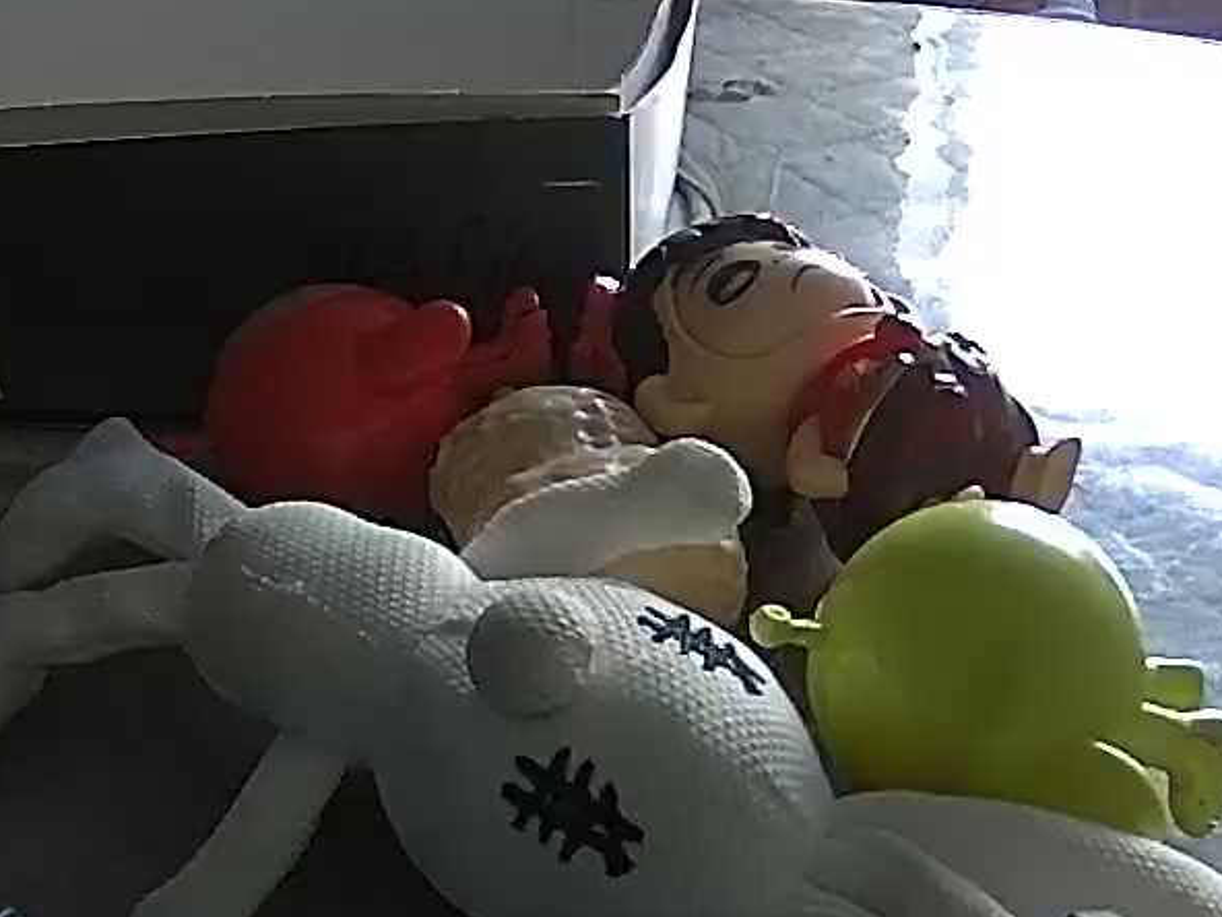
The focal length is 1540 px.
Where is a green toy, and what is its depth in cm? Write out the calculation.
Position in the image: (991, 661)
Edges: (886, 526), (1082, 820)
Span in the image = √((1082 - 886)² + (820 - 526)²) = 353 px
True span ≈ 4.9 cm
Distance = focal length · true span / span in the image = 1540 · 4.9 / 353 = 21.4 cm
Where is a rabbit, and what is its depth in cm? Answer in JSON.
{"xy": [539, 734], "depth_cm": 18.5}
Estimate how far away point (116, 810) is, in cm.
23.5
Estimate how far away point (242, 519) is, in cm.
23.0
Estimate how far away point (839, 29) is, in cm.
63.1
